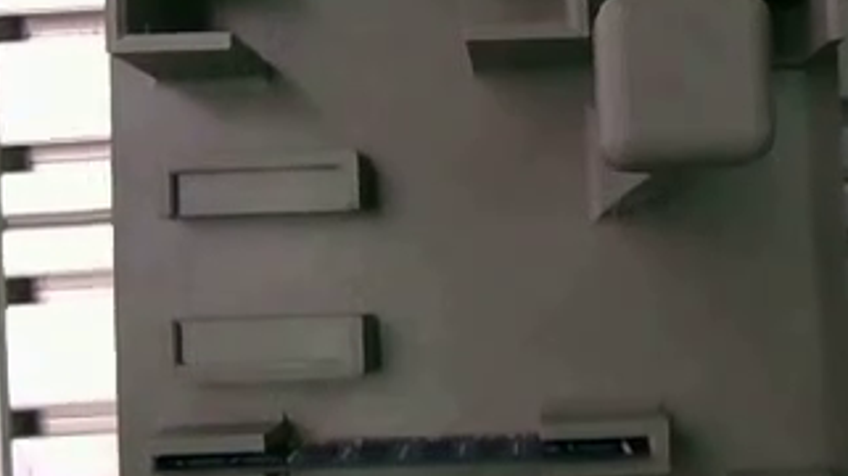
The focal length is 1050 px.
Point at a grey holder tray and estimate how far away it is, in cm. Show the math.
Location: (484, 316)
Edge pixels: (118, 270), (844, 250)
Size in pixels = sqrt((844 - 118)^2 + (270 - 250)^2) = 726 px
Real size: about 21.4 cm
Distance = focal length * real size / size in pixels = 1050 * 21.4 / 726 = 31.0 cm
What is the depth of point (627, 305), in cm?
30.9
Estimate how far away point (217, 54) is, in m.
0.28
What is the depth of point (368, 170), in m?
0.31
